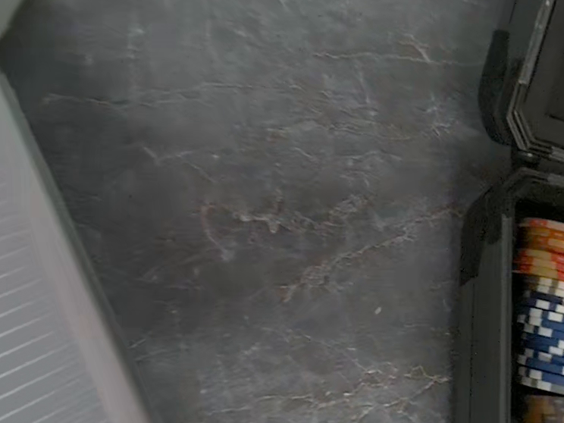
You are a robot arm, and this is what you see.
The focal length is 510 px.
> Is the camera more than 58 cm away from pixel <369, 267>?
No
